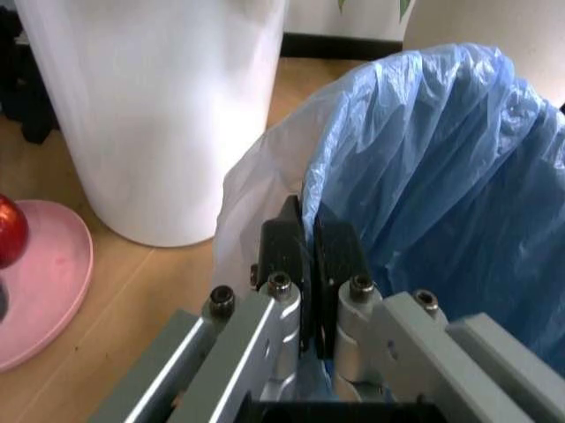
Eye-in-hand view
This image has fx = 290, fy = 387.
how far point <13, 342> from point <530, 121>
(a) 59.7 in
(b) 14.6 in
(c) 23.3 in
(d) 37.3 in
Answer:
(c) 23.3 in
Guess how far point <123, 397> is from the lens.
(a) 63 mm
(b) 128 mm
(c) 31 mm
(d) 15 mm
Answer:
(a) 63 mm
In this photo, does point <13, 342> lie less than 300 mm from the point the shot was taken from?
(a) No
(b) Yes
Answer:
(a) No
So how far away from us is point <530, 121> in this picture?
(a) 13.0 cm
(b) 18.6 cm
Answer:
(b) 18.6 cm
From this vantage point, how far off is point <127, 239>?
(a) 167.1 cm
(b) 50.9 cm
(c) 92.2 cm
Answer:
(b) 50.9 cm
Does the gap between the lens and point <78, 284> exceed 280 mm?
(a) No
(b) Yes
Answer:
(b) Yes
